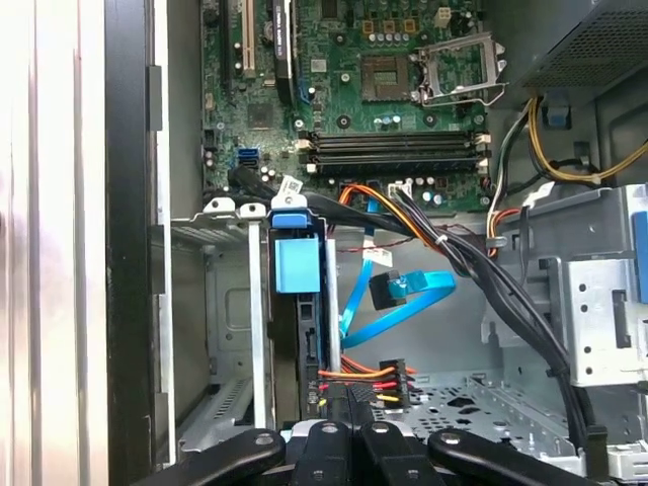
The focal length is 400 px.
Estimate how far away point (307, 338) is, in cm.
19.9
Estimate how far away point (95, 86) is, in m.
0.36
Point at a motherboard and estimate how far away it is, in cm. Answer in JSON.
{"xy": [331, 93], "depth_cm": 34.7}
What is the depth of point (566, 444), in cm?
20.5
